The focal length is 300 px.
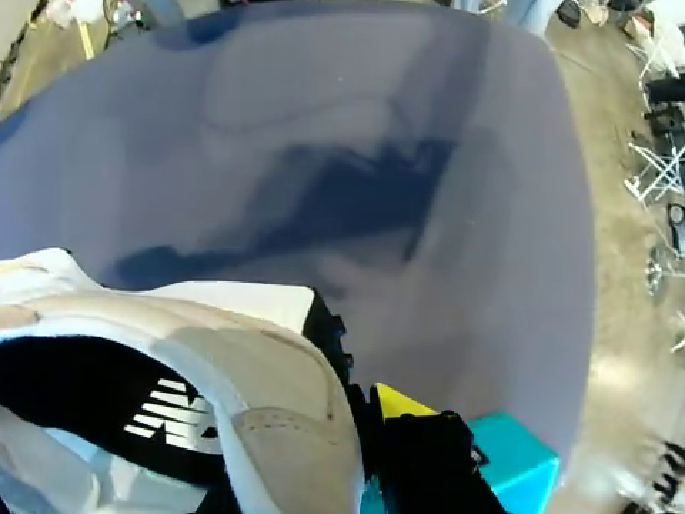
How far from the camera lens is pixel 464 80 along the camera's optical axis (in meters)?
0.353

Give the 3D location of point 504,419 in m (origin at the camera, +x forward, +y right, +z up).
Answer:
(0.350, 0.237, -0.236)

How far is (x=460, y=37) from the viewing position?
35.1cm

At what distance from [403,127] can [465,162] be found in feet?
0.305

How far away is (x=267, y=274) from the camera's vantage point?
1.079ft

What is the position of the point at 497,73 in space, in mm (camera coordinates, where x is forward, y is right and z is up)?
(360, 236, 288)

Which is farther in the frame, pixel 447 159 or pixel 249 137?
pixel 447 159

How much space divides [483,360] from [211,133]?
456mm

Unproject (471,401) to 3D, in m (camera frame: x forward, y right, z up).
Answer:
(0.365, 0.183, -0.205)

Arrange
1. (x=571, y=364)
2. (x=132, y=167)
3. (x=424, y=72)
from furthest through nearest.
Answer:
(x=571, y=364), (x=424, y=72), (x=132, y=167)

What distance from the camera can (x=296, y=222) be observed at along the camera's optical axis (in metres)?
0.332

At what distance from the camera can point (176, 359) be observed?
0.071 meters

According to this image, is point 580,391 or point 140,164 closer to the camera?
point 140,164

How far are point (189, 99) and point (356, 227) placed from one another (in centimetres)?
27.0

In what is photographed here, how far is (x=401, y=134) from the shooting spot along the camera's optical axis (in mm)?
344

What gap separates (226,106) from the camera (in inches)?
12.43

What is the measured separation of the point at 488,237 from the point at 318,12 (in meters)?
0.395

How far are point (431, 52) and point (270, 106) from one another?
0.790 feet

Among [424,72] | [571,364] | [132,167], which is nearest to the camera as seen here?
[132,167]

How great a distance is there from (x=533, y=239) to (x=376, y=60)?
32.9 cm

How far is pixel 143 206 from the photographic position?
1.008 ft

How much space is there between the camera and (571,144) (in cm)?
38.3
